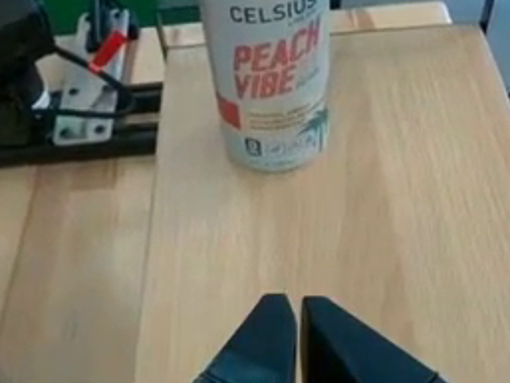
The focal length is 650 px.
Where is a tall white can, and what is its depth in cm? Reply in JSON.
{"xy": [270, 14], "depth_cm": 27.5}
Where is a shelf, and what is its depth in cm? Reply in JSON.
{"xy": [409, 225], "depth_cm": 31.0}
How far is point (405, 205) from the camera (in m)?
0.317
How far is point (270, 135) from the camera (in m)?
0.323
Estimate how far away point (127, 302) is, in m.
0.471
